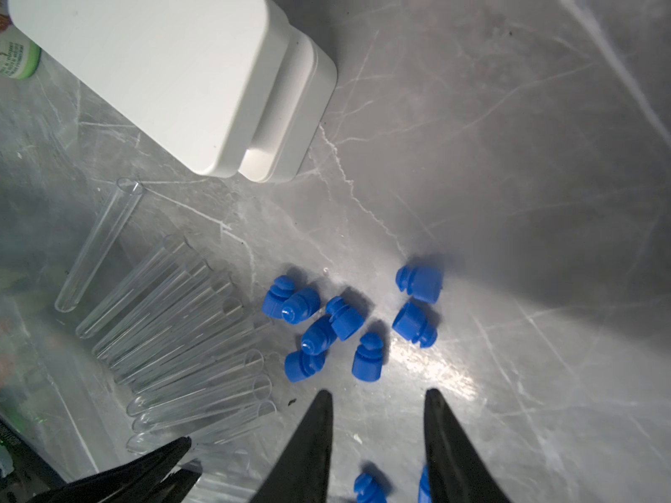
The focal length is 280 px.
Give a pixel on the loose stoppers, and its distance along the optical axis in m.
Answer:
[333, 322], 0.150 m

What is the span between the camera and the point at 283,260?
17.5 cm

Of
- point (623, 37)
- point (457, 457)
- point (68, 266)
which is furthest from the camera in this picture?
point (68, 266)

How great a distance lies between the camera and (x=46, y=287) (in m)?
0.301

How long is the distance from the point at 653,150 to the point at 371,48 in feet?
0.401

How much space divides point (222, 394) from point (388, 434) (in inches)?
4.93

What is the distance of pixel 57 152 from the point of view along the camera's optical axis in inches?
10.13

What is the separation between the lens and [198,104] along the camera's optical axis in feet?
0.368

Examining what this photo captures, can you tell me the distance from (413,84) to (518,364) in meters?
0.131

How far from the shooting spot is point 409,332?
131 millimetres

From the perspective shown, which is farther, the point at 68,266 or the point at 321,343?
the point at 68,266

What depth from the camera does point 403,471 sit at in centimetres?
16.1

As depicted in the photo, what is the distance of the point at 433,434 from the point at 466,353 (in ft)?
0.231

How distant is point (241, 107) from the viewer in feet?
0.351

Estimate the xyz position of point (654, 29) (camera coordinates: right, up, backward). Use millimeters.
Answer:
(114, 74, -86)

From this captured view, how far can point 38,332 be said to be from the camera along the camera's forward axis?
0.322 m

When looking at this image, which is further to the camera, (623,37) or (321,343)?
(321,343)

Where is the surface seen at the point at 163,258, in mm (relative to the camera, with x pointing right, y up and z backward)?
(-123, -4, -222)
